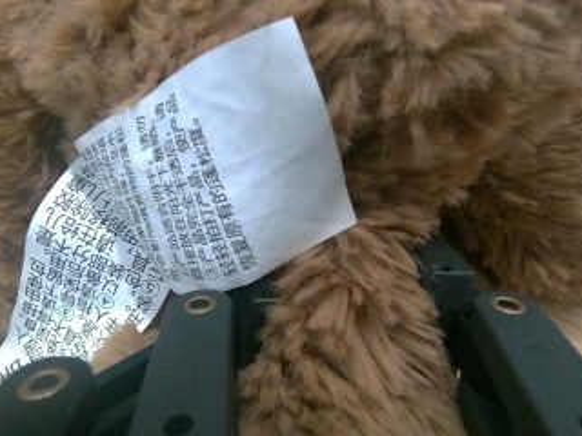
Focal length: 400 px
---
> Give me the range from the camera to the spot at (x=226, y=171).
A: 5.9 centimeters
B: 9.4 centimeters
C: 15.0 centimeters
B
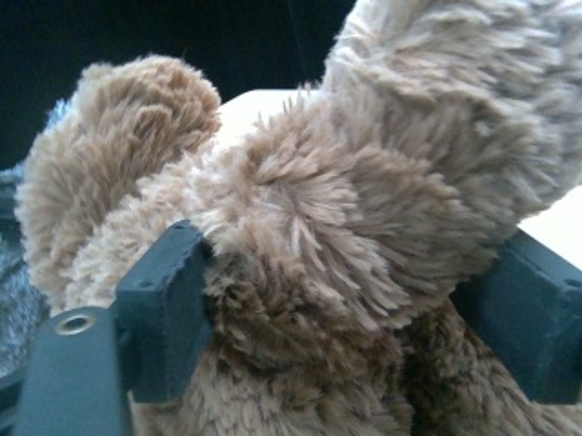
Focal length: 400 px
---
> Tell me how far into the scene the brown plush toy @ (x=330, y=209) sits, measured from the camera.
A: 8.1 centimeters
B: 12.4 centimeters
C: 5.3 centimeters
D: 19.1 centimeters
A
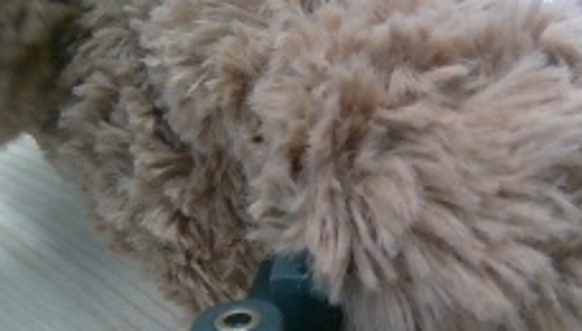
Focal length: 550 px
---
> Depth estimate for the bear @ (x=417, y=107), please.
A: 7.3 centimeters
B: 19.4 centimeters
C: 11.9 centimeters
A
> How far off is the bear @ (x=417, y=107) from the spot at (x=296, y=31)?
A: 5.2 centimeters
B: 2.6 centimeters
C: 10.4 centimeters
B
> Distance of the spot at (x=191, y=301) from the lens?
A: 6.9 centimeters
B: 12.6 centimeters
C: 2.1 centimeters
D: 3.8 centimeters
B
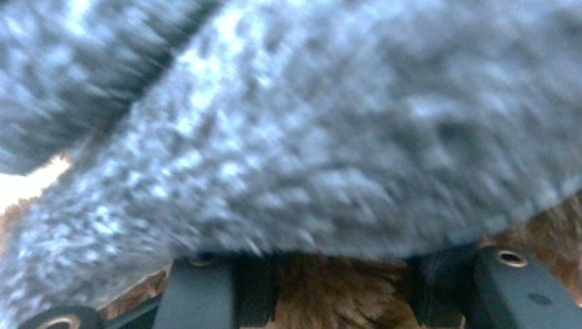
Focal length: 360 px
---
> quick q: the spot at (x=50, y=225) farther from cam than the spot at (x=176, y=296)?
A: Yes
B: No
A
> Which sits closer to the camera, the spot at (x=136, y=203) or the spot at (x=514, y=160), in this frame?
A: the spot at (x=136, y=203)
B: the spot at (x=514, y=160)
B
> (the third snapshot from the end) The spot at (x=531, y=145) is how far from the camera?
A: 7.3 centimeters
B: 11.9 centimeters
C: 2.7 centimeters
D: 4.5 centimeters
A
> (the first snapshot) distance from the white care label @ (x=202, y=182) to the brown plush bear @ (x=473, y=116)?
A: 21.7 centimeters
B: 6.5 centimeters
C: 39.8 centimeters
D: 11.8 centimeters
B
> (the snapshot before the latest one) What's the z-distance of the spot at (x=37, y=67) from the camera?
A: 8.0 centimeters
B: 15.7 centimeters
B
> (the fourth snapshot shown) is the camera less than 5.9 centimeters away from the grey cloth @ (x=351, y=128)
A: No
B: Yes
A
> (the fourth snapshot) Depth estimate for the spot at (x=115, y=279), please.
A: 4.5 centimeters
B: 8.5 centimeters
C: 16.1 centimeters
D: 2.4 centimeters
B
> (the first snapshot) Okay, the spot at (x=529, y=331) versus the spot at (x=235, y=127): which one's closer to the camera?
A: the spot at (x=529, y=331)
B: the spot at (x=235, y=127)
A
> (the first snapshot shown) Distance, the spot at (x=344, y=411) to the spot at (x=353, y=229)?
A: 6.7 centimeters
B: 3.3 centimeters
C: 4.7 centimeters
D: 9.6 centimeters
B
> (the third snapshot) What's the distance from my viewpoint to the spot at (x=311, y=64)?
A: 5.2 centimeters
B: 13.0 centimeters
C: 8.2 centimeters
C
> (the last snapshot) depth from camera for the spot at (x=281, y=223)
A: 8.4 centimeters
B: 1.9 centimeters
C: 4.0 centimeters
A
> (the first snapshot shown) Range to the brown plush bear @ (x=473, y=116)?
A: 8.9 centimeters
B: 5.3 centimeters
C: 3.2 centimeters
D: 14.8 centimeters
A
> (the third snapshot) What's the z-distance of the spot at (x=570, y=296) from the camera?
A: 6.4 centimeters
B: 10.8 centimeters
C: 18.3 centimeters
A
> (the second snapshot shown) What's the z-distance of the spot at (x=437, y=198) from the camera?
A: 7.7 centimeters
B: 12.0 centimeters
A
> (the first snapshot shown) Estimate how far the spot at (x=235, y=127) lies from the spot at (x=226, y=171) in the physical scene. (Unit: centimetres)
1.0 centimeters
